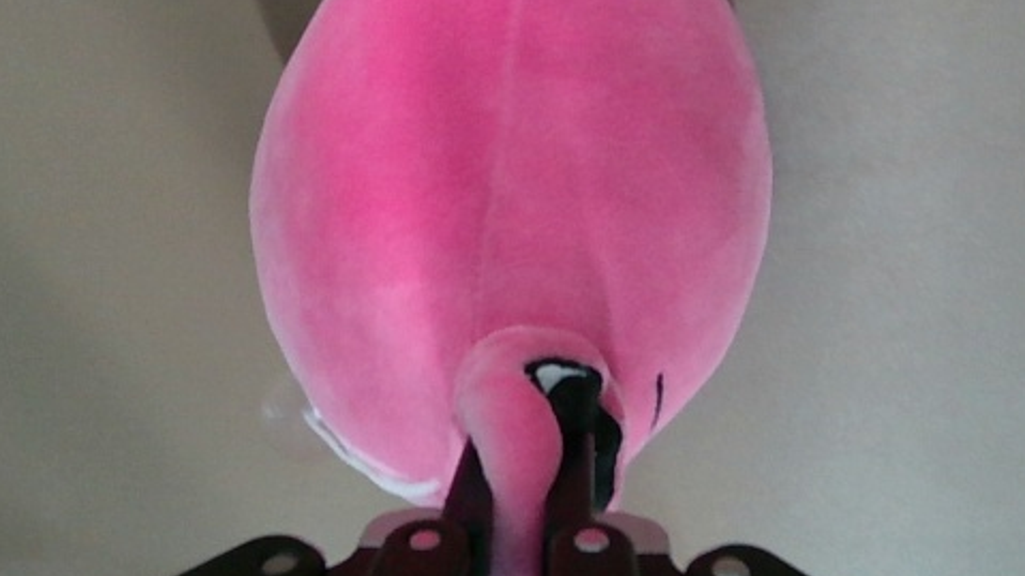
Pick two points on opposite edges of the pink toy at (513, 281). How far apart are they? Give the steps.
Real size ~ 11.3 cm
Opposite edges: (260, 144), (700, 382)
Size in pixels = sqrt((700 - 260)**2 + (382 - 144)**2) = 500 px
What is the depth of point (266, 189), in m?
0.19
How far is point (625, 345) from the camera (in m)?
0.16
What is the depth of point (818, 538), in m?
0.41
